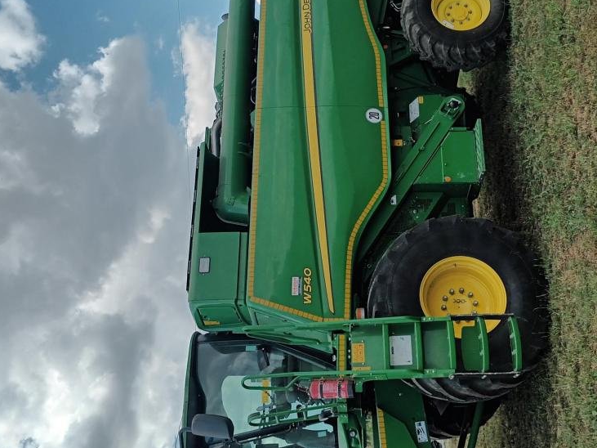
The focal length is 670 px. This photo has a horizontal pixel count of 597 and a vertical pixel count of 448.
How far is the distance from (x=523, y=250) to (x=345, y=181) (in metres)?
1.40

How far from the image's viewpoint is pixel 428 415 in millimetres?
5631

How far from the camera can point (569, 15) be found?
15.1 ft

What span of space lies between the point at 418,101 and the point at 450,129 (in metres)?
0.38

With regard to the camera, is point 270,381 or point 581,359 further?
point 270,381

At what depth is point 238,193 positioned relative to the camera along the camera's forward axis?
18.0ft

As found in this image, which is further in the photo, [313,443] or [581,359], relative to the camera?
[313,443]

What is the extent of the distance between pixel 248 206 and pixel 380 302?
143 cm

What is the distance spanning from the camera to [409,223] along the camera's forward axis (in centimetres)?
533

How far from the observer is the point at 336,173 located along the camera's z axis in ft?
16.9

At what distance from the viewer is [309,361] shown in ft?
18.8

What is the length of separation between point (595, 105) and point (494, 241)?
1.12 m

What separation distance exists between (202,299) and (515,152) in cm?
285

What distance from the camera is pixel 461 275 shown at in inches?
190

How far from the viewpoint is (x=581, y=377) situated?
4222 millimetres

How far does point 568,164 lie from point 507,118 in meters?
1.27

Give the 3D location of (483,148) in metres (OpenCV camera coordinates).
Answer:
(1.58, -0.65, 5.64)

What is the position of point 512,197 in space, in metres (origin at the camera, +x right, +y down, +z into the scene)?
(1.83, -0.23, 5.65)

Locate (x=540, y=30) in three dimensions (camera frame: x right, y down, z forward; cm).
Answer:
(186, -148, 504)

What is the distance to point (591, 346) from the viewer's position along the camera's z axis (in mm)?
4109
